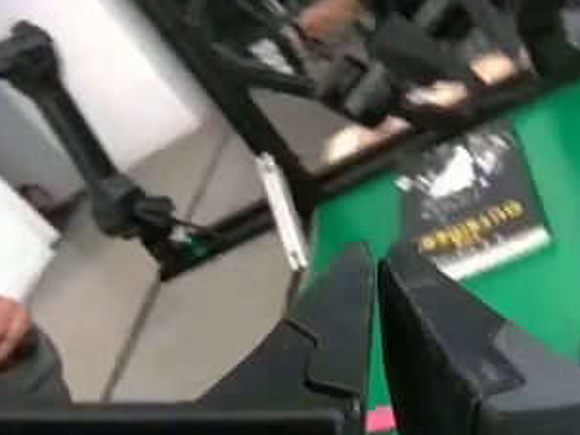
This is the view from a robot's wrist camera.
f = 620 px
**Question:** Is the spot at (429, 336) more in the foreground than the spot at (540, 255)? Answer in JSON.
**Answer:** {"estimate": true}

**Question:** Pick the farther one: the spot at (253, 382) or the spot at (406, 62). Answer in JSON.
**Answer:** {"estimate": "spot at (406, 62)"}

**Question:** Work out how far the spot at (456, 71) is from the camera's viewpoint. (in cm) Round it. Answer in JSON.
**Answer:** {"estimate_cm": 33}

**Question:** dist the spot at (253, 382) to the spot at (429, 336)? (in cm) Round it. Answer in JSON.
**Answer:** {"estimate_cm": 2}

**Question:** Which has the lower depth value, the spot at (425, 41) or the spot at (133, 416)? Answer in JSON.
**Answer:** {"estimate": "spot at (133, 416)"}

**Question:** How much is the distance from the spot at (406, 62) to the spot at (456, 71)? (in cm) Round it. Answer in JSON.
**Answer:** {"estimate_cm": 3}

